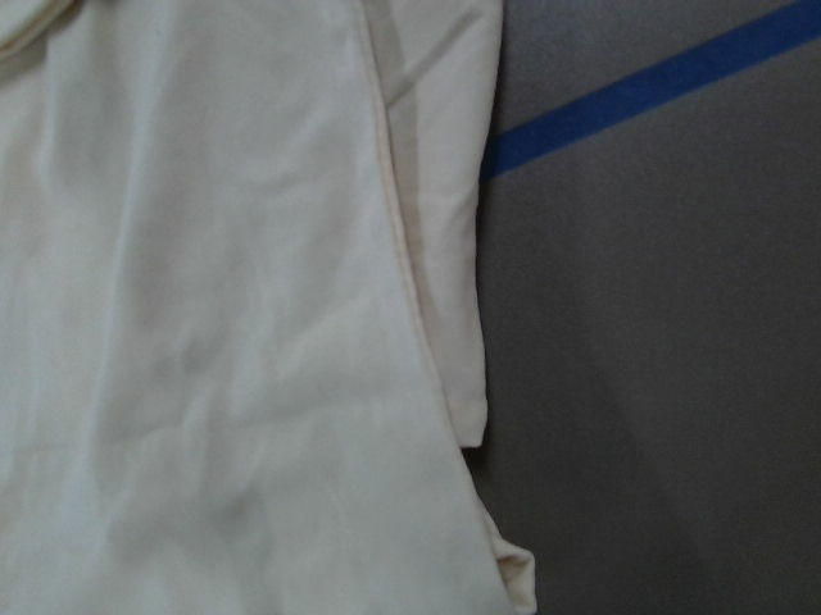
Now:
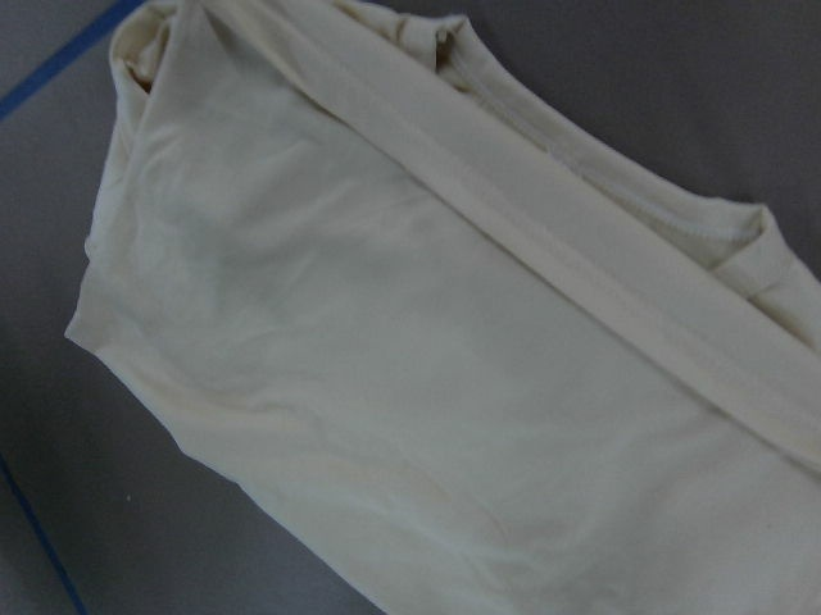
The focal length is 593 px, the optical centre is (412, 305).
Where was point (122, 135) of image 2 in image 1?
out of view
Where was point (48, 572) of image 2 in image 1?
out of view
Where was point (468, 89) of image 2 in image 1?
out of view
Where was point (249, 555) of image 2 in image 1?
out of view
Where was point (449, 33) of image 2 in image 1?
out of view
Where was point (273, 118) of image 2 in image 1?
out of view
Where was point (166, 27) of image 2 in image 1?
out of view
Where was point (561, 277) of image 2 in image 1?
out of view
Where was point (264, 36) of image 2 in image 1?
out of view
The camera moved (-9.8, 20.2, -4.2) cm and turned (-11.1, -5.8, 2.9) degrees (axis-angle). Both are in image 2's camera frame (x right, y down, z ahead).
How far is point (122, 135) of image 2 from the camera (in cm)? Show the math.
Same point in image 1: out of view, so can't triangulate
Depth by eye ≈ 33.9 cm
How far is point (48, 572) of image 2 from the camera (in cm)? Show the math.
Same point in image 1: out of view, so can't triangulate
Depth by eye ≈ 47.3 cm
